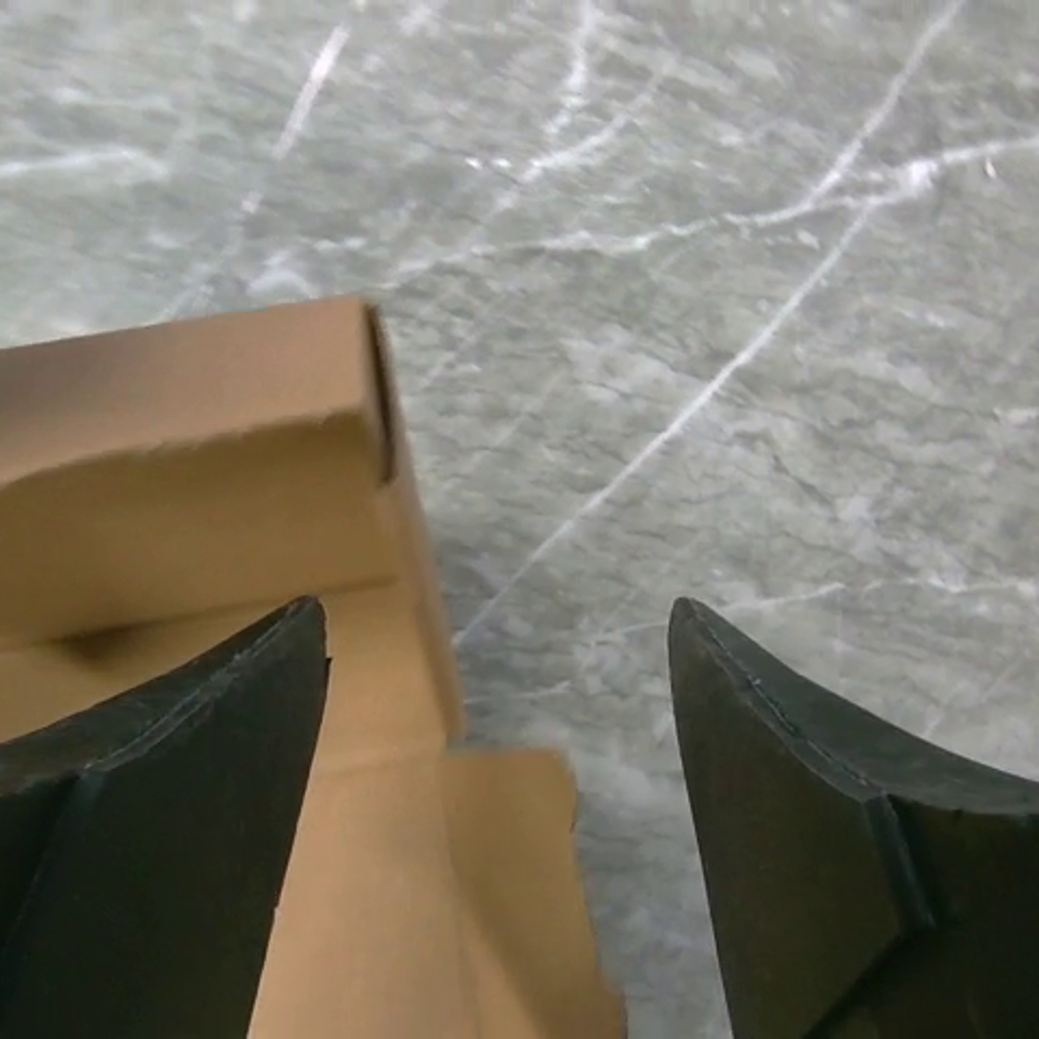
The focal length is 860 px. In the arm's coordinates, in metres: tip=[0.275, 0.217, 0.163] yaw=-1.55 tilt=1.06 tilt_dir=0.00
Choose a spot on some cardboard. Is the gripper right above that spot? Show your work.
Cardboard: pixel (48, 520)
Spot straight below the gripper: (498, 646)
Gap right in the picture ≈ -0.074 m
Gap up in the picture ≈ 0.016 m
Picture right, in the arm's axes = (cos(yaw), sin(yaw)) = (cos(-1.55), sin(-1.55)) = (0.021, -1.000)
Picture up, in the arm's axes = (-sin(yaw), cos(yaw)) = (1.000, 0.021)
Move = gap right × picture right + gap up × picture up = -0.074 × (0.021, -1.000) + 0.016 × (1.000, 0.021) = (0.014, 0.074) m
Target = tip + move = (0.275, 0.217) + (0.014, 0.074) = (0.289, 0.291) m
Distance to move = √(0.014² + 0.074²) = 0.075 m
Lined up (within 0.02 m)? 0.075 ≥ 0.02, so no
